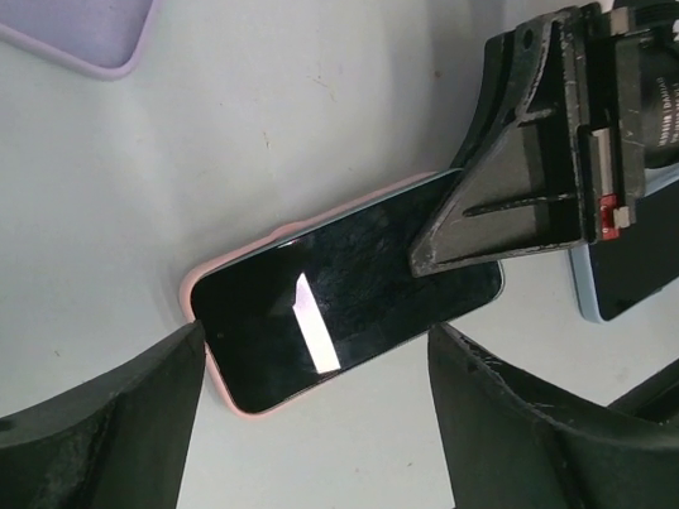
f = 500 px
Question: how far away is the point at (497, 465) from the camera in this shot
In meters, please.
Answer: 0.089 m.

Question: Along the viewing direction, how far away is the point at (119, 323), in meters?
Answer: 0.202 m.

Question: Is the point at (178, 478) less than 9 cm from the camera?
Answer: Nope.

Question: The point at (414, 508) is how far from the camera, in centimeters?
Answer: 27.9 cm.

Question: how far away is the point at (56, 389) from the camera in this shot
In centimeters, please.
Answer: 19.2 cm.

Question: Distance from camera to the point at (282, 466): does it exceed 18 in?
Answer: Nope.

